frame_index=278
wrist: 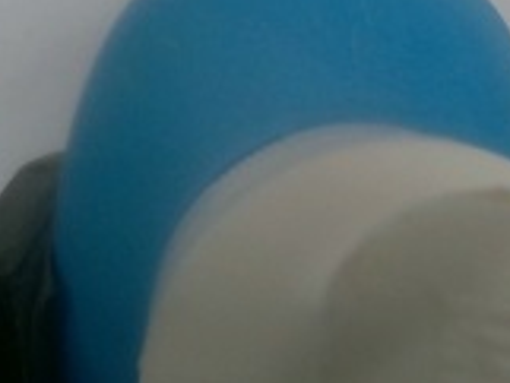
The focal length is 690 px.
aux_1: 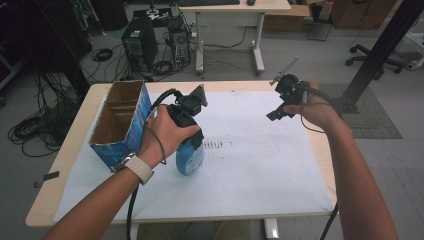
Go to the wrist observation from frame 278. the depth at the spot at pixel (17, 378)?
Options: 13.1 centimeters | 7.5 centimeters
7.5 centimeters
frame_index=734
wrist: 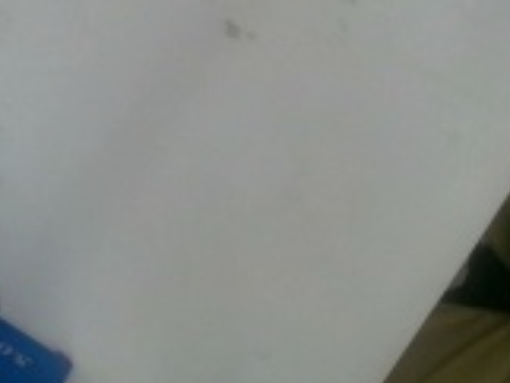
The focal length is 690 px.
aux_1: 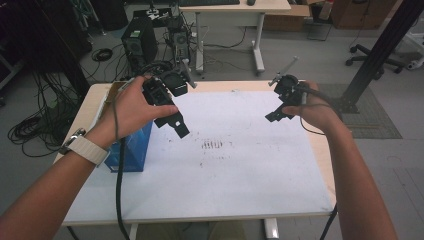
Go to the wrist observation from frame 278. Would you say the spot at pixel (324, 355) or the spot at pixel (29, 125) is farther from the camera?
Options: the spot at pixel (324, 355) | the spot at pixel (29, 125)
the spot at pixel (29, 125)
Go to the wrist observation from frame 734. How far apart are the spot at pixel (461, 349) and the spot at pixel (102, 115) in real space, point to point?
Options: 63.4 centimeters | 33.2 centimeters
33.2 centimeters
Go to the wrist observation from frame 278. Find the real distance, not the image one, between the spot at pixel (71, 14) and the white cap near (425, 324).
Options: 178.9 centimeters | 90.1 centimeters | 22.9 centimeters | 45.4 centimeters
22.9 centimeters
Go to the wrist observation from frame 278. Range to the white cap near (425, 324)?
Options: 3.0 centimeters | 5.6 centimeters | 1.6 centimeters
5.6 centimeters
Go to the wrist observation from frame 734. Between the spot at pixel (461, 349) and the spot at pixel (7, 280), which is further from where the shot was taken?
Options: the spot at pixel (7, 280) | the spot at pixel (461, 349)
the spot at pixel (461, 349)
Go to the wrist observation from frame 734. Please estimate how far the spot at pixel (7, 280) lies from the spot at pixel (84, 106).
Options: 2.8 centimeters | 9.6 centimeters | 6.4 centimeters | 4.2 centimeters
9.6 centimeters
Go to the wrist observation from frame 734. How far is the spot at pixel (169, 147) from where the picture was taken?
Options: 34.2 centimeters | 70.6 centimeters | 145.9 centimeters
34.2 centimeters
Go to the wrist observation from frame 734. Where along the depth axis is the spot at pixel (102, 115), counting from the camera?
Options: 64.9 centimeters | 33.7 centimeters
33.7 centimeters
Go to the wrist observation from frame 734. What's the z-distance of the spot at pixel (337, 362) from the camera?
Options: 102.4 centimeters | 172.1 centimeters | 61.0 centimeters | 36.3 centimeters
36.3 centimeters
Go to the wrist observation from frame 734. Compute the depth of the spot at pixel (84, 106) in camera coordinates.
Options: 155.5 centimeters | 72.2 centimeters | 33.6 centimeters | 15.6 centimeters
33.6 centimeters
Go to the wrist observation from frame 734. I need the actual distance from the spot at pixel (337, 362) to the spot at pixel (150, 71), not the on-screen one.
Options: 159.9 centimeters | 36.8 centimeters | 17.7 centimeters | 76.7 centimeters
17.7 centimeters
